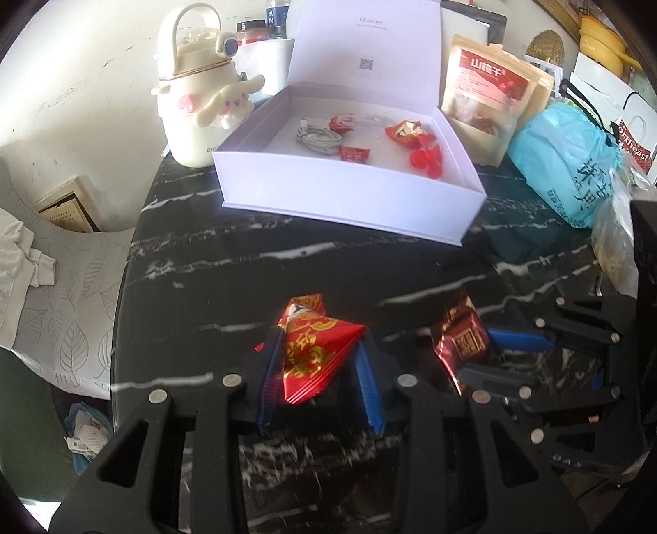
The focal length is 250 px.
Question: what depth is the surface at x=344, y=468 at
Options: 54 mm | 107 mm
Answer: 107 mm

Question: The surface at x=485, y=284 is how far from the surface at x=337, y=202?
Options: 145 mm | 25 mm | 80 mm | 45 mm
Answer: 145 mm

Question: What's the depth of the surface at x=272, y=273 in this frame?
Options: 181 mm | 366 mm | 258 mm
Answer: 181 mm

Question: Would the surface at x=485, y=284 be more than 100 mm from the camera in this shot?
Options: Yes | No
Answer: Yes

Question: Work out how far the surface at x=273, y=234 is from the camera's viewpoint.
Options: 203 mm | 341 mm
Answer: 203 mm

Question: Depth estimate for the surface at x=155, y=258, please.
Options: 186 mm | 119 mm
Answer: 186 mm

